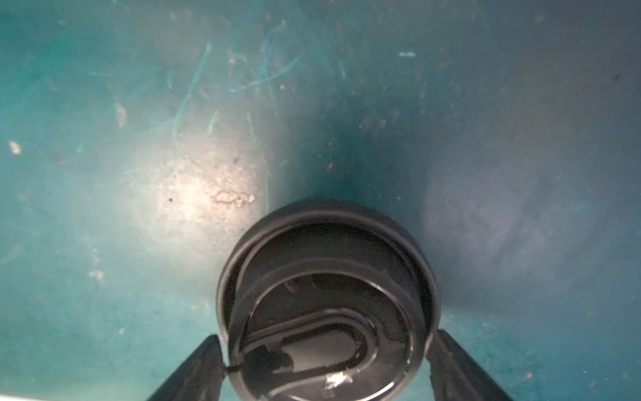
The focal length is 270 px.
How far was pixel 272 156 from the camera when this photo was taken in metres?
0.097

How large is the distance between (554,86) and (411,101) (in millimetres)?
47

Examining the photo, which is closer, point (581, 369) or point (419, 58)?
point (419, 58)

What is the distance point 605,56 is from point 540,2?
0.028 metres

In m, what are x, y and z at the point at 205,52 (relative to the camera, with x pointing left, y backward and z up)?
(0.037, -0.087, 0.045)

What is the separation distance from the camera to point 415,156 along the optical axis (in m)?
0.096

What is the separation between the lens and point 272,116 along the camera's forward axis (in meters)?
0.093

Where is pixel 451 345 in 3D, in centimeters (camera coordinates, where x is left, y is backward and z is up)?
(-4.1, -8.4, -4.3)

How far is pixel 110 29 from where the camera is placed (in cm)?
8.5

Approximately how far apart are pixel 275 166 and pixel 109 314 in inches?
4.04

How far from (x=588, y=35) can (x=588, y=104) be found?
0.020m

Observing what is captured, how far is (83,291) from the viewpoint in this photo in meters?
0.116

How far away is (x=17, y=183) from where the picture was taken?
3.98 inches

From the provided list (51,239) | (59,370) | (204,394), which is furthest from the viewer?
(59,370)

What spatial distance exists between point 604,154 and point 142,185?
169 mm

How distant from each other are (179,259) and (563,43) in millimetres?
154

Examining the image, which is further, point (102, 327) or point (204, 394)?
point (102, 327)

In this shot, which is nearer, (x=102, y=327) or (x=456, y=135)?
(x=456, y=135)

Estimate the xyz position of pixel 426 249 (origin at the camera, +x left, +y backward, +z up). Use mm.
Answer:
(-43, -107, -18)

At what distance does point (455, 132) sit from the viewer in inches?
3.69

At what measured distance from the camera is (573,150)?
0.095 metres

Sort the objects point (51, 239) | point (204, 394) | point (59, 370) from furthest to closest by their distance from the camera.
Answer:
point (59, 370)
point (51, 239)
point (204, 394)

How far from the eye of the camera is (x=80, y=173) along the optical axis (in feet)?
0.327
